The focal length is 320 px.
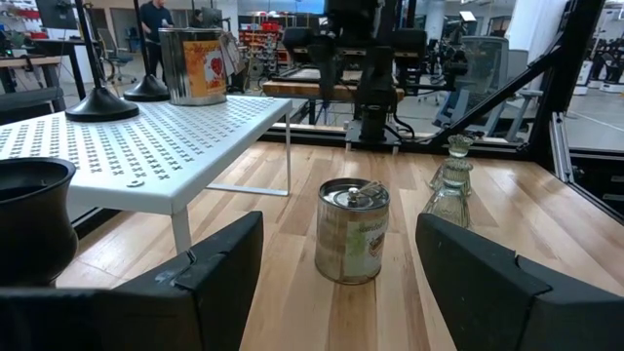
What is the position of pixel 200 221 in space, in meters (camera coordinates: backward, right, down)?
(-0.426, -0.154, 0.059)

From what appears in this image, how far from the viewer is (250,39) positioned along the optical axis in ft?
11.827

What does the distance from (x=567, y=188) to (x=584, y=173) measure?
18.4cm

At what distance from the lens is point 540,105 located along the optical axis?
685mm

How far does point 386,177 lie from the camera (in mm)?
594

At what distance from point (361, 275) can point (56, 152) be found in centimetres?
29.5

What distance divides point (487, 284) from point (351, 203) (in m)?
0.240

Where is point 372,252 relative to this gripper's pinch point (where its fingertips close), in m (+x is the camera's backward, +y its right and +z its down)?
(-0.212, 0.049, 0.056)

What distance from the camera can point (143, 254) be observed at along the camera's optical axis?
35.6 cm

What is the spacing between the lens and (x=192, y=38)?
0.376 m

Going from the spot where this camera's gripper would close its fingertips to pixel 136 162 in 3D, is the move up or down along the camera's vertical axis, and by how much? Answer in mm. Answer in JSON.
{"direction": "up", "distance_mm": 31}

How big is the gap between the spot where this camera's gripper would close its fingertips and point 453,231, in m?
0.036

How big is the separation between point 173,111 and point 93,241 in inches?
7.20

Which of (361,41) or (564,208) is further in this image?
(564,208)

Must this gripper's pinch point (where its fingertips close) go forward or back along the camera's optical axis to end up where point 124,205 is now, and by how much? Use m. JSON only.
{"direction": "forward", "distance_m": 0.088}

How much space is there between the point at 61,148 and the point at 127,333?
294mm

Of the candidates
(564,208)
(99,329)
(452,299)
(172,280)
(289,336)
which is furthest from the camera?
(564,208)

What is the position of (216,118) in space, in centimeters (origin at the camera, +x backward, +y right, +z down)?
(-34.9, -10.8, -6.6)

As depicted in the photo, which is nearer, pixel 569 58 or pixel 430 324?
pixel 430 324

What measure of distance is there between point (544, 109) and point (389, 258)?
1.862 feet

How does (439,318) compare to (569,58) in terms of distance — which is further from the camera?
(569,58)

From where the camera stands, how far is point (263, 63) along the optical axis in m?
3.619

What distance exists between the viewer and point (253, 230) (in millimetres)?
91

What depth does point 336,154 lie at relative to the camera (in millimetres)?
697

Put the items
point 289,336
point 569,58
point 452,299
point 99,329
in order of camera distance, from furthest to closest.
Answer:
point 569,58, point 289,336, point 452,299, point 99,329

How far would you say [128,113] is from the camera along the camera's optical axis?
360mm

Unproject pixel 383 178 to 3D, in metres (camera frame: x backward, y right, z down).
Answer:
(-0.588, 0.128, 0.001)
